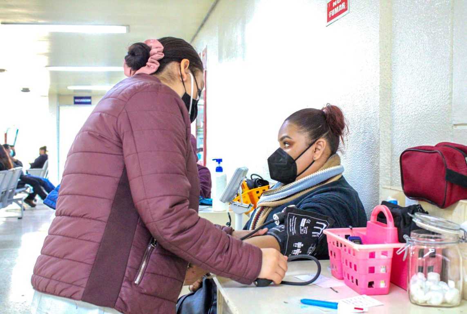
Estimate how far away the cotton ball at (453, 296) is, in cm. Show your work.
Edge pixels: (453, 288), (453, 305)
Physical span parallel to the image plane ≈ 3.9 cm
Apparent span = 305 - 288 = 17 px
Focal length ≈ 480 px
Depth = focal length × physical span / apparent span = 480 × 3.9 / 17 = 110.1 cm
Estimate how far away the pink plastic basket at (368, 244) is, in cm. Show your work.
Edge pixels: (377, 205), (377, 295)
Physical span parallel to the image plane ≈ 22.0 cm
Apparent span = 295 - 205 = 90 px
Depth = focal length × physical span / apparent span = 480 × 22.0 / 90 = 117.3 cm
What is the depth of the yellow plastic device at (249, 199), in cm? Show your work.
Edge pixels: (268, 183), (246, 214)
Physical span parallel to the image plane ≈ 20.1 cm
Apparent span = √((268 - 246)² + (214 - 183)²) = 38 px
Depth = focal length × physical span / apparent span = 480 × 20.1 / 38 = 253.9 cm
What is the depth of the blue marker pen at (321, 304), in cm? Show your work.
Edge pixels: (300, 301), (337, 306)
Physical span parallel to the image plane ≈ 8.5 cm
Apparent span = √((337 - 300)² + (306 - 301)²) = 37 px
Depth = focal length × physical span / apparent span = 480 × 8.5 / 37 = 110.3 cm
